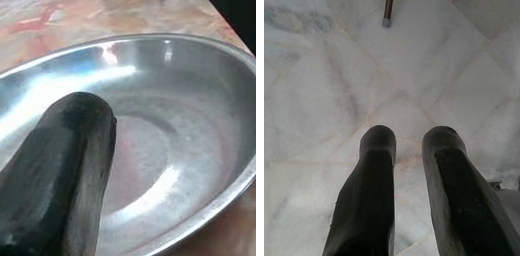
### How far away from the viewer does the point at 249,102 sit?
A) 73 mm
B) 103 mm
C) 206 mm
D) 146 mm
C) 206 mm

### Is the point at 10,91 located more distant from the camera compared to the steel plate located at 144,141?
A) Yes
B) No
A) Yes

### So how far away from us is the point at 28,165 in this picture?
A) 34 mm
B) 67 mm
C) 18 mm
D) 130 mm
B) 67 mm

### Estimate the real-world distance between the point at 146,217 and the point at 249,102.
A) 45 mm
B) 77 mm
B) 77 mm

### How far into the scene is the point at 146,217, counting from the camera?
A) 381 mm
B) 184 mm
B) 184 mm

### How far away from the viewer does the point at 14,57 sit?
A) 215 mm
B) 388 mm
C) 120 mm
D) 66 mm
B) 388 mm

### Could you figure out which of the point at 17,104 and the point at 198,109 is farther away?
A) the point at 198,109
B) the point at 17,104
B) the point at 17,104

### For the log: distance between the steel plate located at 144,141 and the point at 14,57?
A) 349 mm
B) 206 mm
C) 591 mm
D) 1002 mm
B) 206 mm

